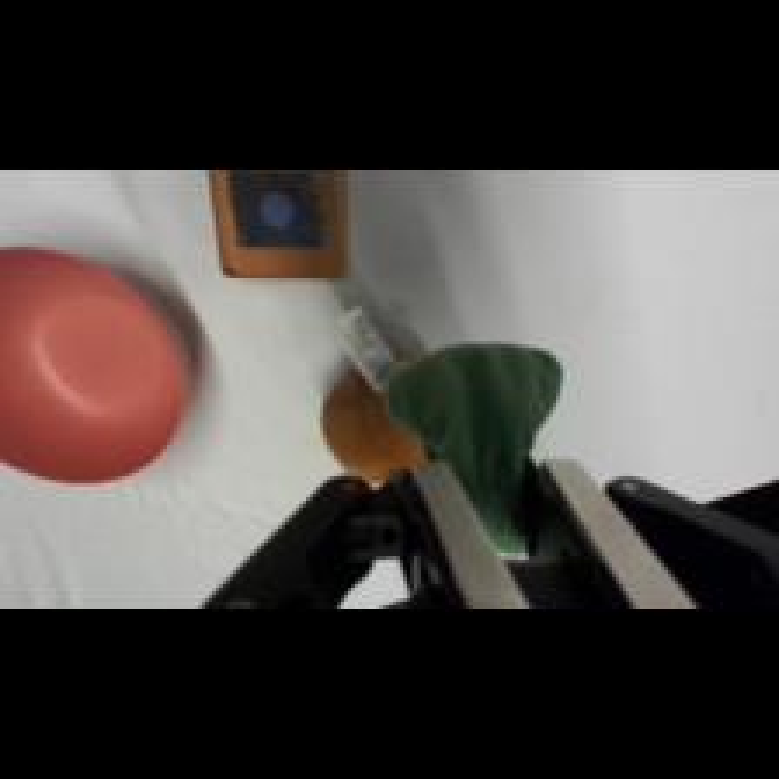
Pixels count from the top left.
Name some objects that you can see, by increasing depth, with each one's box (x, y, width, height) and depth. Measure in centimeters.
1. brown wooden box: [209, 170, 139, 108]; 29.4 cm
2. orange round object: [323, 369, 101, 114]; 30.0 cm
3. red bowl: [0, 250, 188, 233]; 34.8 cm

